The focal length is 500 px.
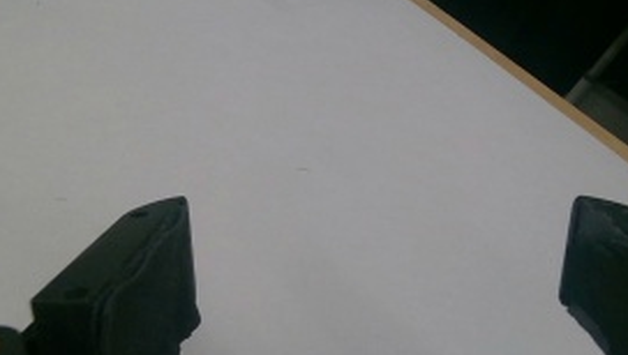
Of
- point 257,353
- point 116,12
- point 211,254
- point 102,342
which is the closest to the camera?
point 102,342

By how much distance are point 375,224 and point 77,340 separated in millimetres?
162

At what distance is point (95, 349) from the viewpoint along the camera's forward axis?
0.062 meters

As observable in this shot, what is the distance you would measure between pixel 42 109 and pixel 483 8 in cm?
187.2

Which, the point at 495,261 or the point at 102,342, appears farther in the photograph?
the point at 495,261

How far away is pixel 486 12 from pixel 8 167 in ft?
6.212

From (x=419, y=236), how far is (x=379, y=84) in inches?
4.98

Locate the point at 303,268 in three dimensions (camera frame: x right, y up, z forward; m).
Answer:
(-0.004, -0.033, 0.183)

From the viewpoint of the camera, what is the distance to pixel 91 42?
0.237m

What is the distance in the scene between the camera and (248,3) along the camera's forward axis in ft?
1.076

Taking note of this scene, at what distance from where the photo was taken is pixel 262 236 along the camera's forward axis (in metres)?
0.187

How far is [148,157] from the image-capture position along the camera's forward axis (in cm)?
19.6

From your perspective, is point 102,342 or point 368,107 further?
point 368,107

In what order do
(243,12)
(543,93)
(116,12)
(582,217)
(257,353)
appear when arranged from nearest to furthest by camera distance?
(582,217), (257,353), (116,12), (243,12), (543,93)

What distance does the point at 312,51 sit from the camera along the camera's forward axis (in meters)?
0.311

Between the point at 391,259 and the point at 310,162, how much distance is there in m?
0.059

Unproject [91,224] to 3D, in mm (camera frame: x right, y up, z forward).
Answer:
(-72, -15, 165)

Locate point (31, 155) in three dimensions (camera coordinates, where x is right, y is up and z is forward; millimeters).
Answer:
(-97, 7, 177)

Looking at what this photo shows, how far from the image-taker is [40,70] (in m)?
0.211

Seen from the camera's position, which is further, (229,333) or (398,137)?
(398,137)

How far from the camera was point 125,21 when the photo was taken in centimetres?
26.1

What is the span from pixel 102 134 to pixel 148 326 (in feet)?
0.460

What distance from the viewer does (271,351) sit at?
0.505 ft
